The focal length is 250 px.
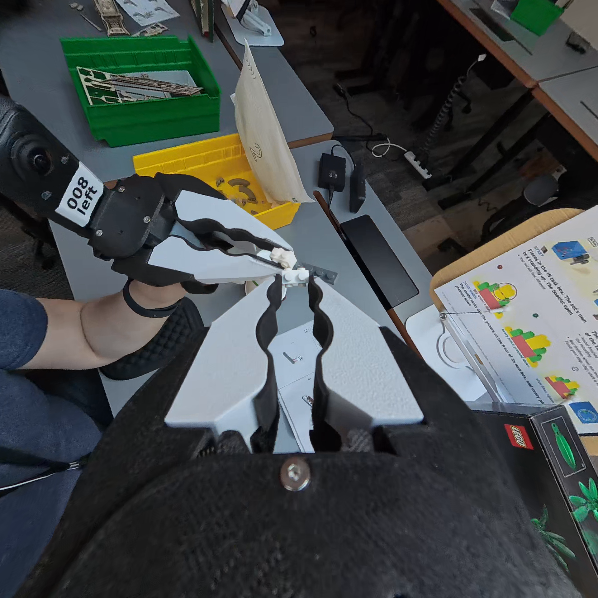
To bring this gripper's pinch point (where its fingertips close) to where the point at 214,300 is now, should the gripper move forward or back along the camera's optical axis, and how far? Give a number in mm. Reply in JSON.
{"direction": "forward", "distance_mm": 380}

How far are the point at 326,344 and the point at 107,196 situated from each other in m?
0.224

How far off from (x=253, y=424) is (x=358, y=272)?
584mm

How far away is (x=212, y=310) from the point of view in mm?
525

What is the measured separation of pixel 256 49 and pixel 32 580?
1180mm

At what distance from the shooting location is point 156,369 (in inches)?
18.44

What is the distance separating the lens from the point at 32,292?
1.125 m

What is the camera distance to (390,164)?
6.117 feet

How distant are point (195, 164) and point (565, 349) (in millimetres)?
754

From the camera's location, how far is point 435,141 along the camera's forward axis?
2.071 metres

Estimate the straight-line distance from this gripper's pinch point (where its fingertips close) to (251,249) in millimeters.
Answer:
88

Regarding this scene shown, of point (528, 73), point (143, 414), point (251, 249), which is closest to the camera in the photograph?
point (143, 414)

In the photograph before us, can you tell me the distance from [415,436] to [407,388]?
0.014 meters

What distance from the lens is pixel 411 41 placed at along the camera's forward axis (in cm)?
172.9

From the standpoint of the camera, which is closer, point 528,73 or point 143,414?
point 143,414

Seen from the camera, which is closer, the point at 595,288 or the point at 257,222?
the point at 257,222

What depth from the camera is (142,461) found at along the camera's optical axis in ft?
0.183

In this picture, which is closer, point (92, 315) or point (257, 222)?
point (257, 222)

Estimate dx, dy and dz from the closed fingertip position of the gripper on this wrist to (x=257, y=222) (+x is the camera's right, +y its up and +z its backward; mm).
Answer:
(-29, 43, -30)

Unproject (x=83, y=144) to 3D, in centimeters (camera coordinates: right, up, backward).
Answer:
(-49.9, 35.8, -58.3)

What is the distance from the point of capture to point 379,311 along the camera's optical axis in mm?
599

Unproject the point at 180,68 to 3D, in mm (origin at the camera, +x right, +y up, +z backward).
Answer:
(-317, 617, -673)

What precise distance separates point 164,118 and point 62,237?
34.7cm

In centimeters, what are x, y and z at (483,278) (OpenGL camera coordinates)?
(30.6, 3.4, -41.6)

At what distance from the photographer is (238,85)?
1.522 feet

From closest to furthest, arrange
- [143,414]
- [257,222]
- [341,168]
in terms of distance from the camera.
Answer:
[143,414] < [257,222] < [341,168]

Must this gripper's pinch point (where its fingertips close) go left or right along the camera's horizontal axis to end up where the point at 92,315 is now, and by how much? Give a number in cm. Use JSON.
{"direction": "left", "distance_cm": 30.1}
